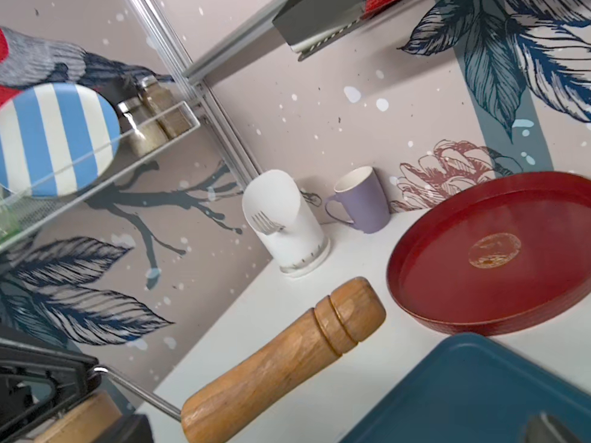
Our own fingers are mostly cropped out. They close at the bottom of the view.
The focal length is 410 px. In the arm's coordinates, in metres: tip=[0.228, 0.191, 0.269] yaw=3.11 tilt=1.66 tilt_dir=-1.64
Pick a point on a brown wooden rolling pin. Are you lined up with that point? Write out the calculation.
Brown wooden rolling pin: at (347, 316)
Spot straight below the gripper: below the picture
Offset right in the picture ≈ -0.013 m
Offset up in the picture ≈ 0.096 m
Picture right, in the arm's axes = (cos(yaw), sin(yaw)) = (cos(3.11), sin(3.11)) = (-1.000, 0.032)
Picture up, in the arm's axes = (-sin(yaw), cos(yaw)) = (-0.032, -1.000)
Move = offset right × picture right + offset up × picture up = -0.013 × (-1.000, 0.032) + 0.096 × (-0.032, -1.000) = (0.010, -0.096) m
Target = tip + move = (0.228, 0.191) + (0.010, -0.096) = (0.238, 0.095) m
Length of the move = √(0.010² + (-0.096)²) = 0.097 m
Lined up (within 0.02 m)? 0.097 ≥ 0.02, so no
